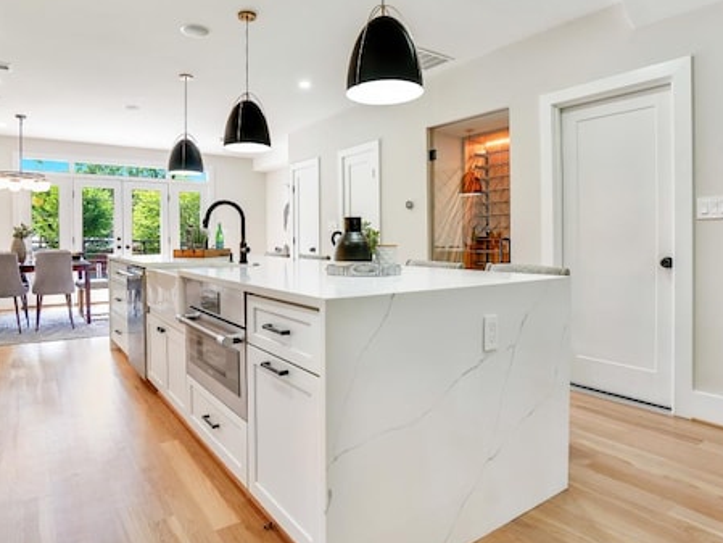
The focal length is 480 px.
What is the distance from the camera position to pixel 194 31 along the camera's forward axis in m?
3.44

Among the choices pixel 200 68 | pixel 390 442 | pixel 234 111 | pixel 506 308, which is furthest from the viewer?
pixel 200 68

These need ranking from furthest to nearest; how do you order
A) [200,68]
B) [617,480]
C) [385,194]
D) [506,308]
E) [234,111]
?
[385,194] > [200,68] > [234,111] > [617,480] > [506,308]

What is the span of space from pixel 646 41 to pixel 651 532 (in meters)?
2.75

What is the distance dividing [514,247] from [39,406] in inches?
139

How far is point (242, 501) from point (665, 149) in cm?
308

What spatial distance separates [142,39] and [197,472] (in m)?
3.21

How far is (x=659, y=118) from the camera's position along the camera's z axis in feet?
10.1

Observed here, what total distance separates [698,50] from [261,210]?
7.44 m

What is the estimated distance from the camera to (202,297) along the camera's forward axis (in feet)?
7.16

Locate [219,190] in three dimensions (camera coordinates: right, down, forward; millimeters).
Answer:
(-2650, -1500, 8757)

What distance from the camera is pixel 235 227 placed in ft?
30.5

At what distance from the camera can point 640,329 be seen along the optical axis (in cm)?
326

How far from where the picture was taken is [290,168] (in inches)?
270

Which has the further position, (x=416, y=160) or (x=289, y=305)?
(x=416, y=160)

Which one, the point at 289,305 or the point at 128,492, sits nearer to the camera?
the point at 289,305

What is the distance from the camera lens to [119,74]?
4339 mm

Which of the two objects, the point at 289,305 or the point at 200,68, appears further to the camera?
the point at 200,68

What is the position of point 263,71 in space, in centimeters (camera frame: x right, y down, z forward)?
(-92, -186, 437)

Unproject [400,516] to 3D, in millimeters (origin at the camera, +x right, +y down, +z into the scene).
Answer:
(112, 736, 1486)

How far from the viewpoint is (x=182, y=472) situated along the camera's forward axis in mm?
2144

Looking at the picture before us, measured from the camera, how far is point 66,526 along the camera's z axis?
1.72 m

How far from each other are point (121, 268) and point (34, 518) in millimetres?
2497
